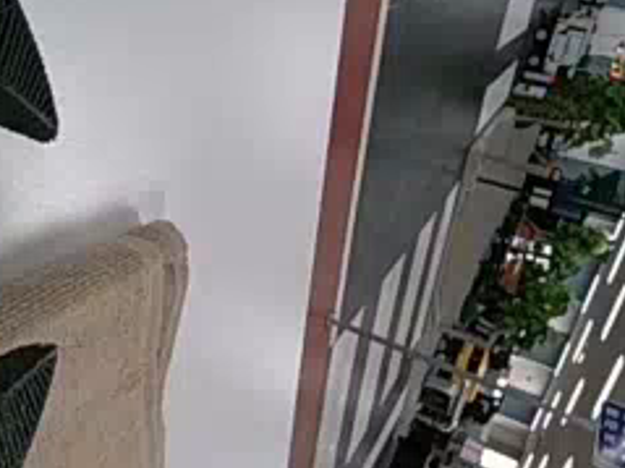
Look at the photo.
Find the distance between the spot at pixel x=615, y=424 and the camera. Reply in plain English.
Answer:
I'd estimate 3.01 m.
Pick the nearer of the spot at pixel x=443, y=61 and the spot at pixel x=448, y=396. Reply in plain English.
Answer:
The spot at pixel x=443, y=61 is nearer the lens.
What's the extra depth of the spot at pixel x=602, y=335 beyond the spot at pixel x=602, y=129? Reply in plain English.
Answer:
By about 3.07 m.
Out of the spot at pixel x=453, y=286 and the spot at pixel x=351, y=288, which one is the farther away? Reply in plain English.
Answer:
The spot at pixel x=453, y=286, by depth.
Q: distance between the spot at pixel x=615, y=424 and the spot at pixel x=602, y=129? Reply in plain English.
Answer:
Estimated: 6.47 m.
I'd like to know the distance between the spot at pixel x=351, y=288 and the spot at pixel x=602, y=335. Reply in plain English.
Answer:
The distance is about 9.35 m.
